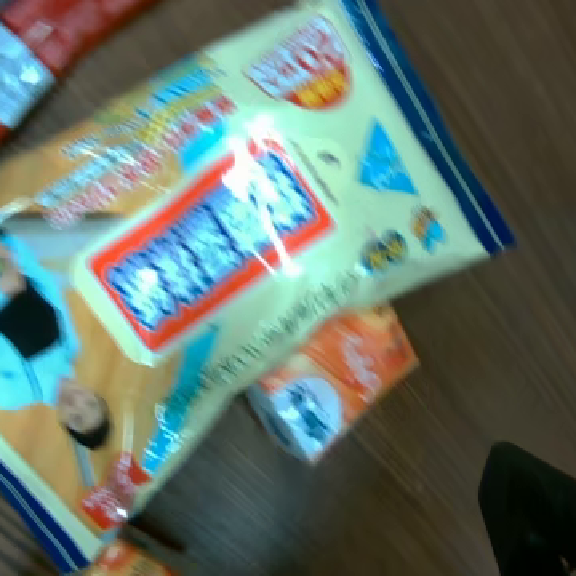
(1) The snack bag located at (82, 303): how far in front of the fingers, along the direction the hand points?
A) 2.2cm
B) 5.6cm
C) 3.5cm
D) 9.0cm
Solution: D
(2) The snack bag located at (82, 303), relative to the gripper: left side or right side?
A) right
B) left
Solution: B
